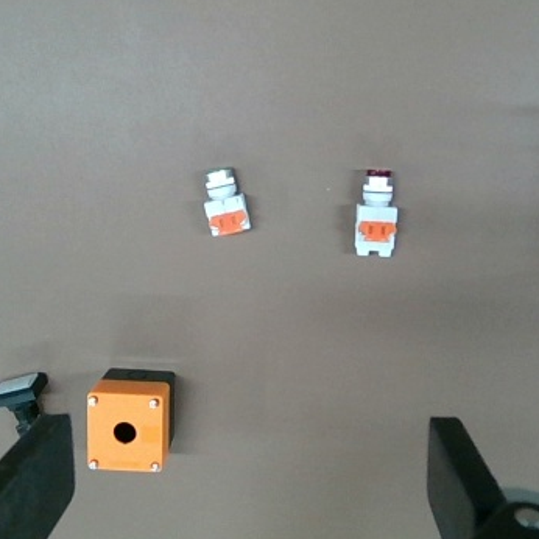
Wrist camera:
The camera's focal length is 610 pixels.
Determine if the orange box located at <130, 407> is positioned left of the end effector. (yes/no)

Yes.

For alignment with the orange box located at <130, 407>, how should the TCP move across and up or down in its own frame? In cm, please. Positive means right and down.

(-14.0, 14.7)

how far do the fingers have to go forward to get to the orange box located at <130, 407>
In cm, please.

39.2

